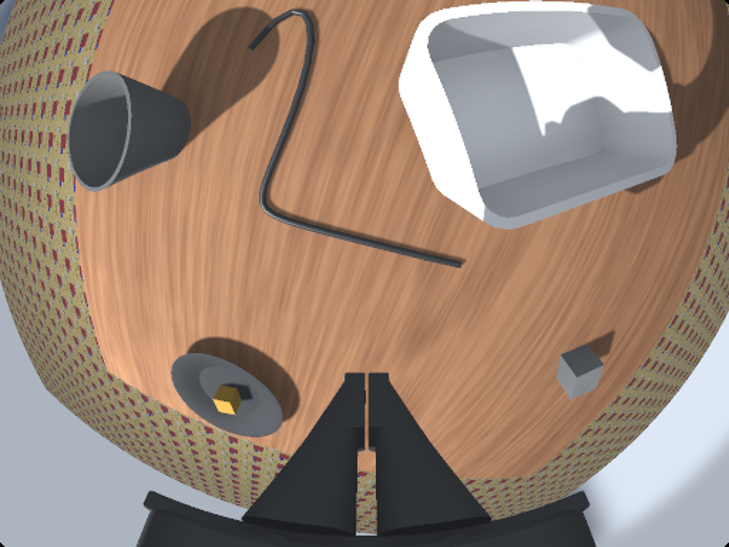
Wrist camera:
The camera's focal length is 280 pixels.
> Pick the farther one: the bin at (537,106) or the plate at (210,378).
plate
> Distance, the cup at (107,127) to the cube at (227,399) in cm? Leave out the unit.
28.1
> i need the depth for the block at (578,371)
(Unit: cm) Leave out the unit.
21.9
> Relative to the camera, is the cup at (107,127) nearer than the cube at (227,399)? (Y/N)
Y
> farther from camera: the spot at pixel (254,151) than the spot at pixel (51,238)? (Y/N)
N
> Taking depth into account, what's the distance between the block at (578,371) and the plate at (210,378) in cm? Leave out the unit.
40.1
